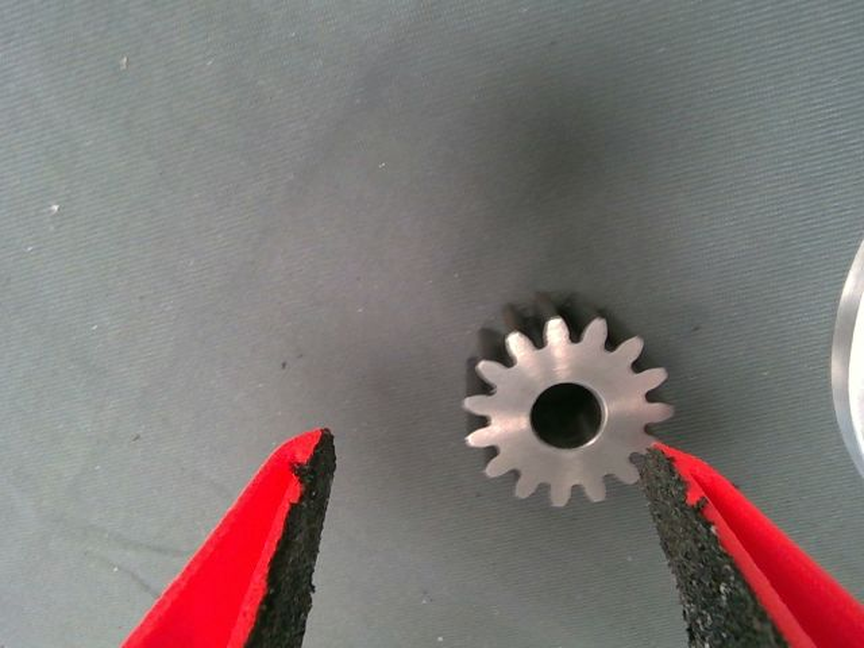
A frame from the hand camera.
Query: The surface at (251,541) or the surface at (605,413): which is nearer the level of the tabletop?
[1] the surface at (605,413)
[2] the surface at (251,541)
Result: 1
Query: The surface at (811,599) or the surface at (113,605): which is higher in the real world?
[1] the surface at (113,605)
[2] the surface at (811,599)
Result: 2
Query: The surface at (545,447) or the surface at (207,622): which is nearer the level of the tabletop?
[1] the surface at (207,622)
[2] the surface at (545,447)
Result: 2
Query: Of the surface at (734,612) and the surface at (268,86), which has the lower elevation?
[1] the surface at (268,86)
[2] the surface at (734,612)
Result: 1
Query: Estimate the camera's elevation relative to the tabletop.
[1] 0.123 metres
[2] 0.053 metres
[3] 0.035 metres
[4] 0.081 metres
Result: 1
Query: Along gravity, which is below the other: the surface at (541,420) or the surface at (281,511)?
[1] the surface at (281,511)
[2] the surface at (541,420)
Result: 2
